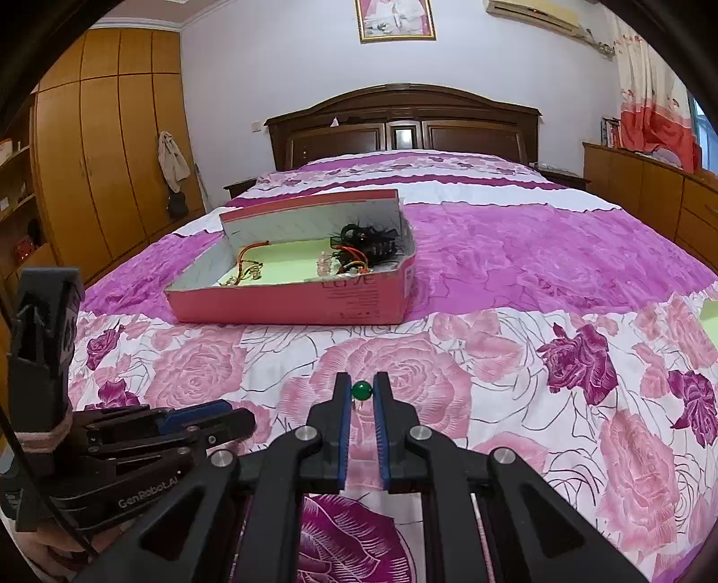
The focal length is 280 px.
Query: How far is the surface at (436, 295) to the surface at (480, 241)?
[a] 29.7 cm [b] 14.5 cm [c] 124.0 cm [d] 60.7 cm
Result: [b]
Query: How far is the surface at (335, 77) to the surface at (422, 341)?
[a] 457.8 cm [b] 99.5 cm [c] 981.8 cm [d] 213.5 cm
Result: [d]
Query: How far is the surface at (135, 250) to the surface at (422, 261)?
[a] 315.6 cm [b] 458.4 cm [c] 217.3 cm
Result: [c]
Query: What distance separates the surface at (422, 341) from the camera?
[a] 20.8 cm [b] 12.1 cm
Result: [a]
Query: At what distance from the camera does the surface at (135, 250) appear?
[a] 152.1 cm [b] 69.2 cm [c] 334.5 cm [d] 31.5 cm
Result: [a]
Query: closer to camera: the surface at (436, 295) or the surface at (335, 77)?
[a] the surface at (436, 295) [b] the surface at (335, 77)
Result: [a]
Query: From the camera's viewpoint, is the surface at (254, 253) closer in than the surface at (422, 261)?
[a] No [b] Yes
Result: [a]
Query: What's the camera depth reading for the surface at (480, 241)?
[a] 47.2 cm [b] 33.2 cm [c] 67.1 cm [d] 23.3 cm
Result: [b]
